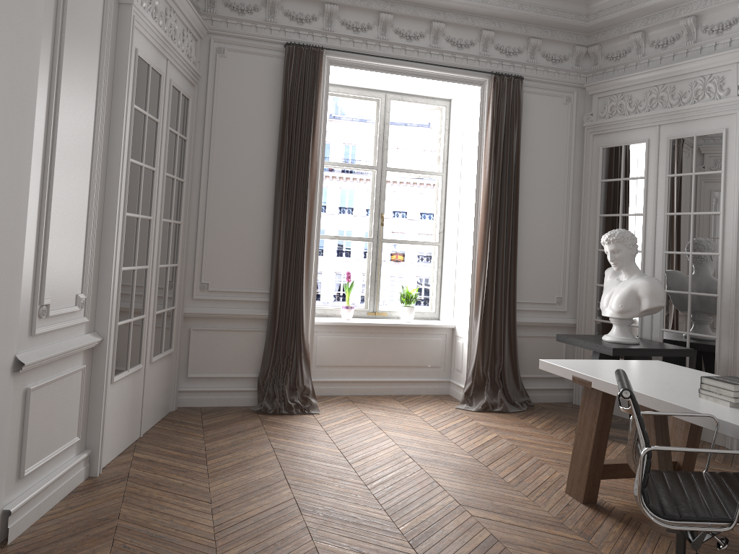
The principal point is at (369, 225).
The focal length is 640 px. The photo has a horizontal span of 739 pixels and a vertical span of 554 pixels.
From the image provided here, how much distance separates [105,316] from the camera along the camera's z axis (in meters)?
3.65

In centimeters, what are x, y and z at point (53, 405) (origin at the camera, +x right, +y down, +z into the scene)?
(-158, 90, 318)

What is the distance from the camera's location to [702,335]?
5178mm

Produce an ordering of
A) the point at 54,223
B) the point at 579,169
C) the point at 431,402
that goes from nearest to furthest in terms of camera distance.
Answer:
the point at 54,223 → the point at 431,402 → the point at 579,169

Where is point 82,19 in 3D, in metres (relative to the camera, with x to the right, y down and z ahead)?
(-1.47, -1.05, 3.27)

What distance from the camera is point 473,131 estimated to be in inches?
244

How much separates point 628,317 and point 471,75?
2.60 m

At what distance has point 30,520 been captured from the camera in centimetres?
296

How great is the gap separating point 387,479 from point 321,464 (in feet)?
1.50

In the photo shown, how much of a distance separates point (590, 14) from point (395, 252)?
4.50m

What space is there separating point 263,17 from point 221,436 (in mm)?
3441

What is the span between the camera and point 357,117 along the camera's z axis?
9444mm

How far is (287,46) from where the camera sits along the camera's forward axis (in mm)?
5499

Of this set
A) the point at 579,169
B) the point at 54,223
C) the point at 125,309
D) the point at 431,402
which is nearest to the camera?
the point at 54,223

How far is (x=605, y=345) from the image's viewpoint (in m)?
4.91

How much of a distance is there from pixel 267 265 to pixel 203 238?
1.92 ft

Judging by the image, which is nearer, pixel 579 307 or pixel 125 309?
pixel 125 309

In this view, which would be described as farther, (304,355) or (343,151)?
(343,151)

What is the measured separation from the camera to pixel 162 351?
475cm

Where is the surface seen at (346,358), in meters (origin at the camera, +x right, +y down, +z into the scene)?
(-0.22, 1.26, 6.03)

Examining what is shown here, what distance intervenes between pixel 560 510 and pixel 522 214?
3201 mm

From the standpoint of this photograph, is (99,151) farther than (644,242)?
No

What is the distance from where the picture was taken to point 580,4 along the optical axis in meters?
6.07
